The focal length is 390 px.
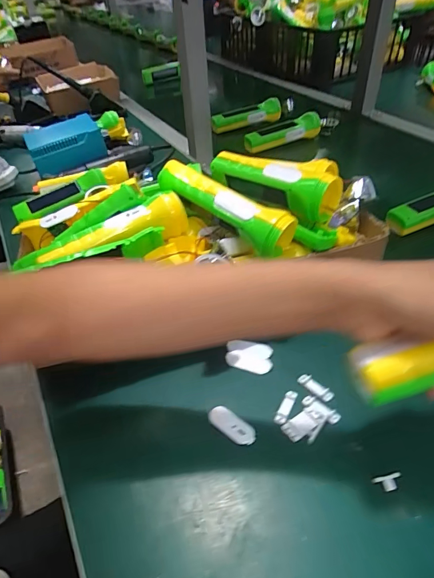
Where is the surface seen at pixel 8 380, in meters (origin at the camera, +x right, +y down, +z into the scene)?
(-0.748, 0.330, 1.357)

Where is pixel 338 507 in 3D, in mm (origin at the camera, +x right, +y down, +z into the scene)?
(100, 181, 316)

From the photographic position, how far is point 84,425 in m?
0.38

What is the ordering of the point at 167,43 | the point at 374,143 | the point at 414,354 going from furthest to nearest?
the point at 167,43 → the point at 374,143 → the point at 414,354

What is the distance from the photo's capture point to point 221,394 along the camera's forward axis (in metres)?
0.40

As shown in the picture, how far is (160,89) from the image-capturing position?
58.23 inches

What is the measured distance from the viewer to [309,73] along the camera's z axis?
1279mm

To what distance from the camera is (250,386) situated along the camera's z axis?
0.41m

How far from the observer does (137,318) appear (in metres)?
0.28

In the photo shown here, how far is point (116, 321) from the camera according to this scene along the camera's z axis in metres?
0.28

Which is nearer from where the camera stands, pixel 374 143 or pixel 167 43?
pixel 374 143

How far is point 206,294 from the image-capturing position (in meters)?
0.28

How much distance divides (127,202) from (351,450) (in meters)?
0.34

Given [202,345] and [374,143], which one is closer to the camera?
[202,345]

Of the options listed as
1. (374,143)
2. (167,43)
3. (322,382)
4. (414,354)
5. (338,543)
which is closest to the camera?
(414,354)

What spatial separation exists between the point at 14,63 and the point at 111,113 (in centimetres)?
76.9

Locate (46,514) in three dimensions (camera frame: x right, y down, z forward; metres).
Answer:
(-0.223, 0.295, 0.488)

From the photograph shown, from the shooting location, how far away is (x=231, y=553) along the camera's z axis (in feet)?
0.96

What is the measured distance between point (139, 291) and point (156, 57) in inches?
76.80

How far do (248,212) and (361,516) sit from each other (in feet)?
0.98

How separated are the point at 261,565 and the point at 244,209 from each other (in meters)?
0.32

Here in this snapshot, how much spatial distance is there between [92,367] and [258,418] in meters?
0.19

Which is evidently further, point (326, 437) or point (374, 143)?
point (374, 143)
